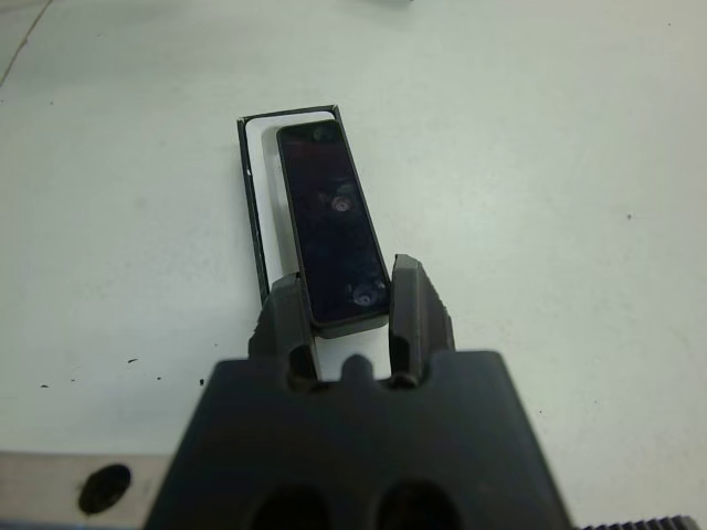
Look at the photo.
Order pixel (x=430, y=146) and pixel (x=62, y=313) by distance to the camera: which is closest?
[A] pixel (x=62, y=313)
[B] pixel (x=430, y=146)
A
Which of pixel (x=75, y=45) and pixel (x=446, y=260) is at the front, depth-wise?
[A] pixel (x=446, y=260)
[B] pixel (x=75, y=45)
A
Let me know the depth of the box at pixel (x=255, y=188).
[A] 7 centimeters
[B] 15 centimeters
B
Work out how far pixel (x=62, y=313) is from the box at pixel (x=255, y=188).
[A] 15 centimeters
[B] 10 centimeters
B
